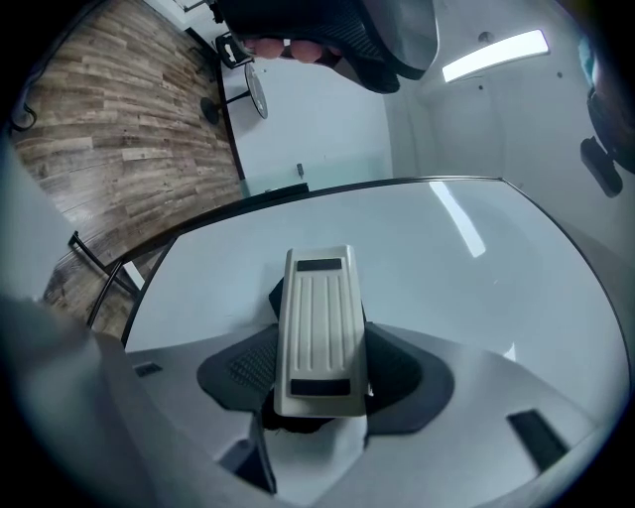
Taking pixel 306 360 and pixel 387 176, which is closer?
pixel 306 360

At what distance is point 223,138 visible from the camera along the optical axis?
160.0 cm

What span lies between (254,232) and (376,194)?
0.202m

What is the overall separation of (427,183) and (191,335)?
428 millimetres

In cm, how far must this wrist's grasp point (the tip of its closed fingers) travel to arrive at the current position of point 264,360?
4.5

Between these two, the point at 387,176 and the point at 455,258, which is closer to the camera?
the point at 455,258

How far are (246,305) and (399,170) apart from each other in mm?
2701

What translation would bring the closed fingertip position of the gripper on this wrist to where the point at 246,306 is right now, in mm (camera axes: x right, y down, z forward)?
(-64, -3, 25)

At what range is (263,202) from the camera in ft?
0.873

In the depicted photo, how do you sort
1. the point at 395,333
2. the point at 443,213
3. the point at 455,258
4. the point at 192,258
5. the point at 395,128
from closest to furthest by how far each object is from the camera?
1. the point at 395,333
2. the point at 455,258
3. the point at 443,213
4. the point at 192,258
5. the point at 395,128

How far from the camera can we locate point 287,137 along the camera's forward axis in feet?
5.827

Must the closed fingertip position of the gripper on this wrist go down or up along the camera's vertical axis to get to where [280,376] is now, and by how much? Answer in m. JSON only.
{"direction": "down", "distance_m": 0.019}

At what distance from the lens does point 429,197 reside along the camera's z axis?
20.7 cm

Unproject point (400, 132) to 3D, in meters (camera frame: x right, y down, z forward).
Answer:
(1.215, -1.849, 1.737)

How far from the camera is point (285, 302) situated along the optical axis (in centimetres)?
9.6

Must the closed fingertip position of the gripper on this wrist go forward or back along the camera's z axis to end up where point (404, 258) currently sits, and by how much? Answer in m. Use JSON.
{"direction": "forward", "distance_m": 0.034}

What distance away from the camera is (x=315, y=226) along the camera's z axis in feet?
0.642

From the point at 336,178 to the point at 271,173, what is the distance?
977mm

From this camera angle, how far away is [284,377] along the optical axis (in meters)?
0.072

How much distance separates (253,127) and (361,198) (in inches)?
97.25

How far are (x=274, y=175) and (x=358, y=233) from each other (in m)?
2.302

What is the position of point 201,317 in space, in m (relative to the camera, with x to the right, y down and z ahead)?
(-0.125, 0.066, 0.129)

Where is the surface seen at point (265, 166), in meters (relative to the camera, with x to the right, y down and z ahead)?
(-0.803, -1.305, 1.957)

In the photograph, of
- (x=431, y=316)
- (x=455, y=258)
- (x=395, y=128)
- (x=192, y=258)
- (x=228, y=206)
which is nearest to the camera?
(x=431, y=316)

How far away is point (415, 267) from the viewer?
0.131 metres

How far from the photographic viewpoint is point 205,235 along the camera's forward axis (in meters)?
0.233
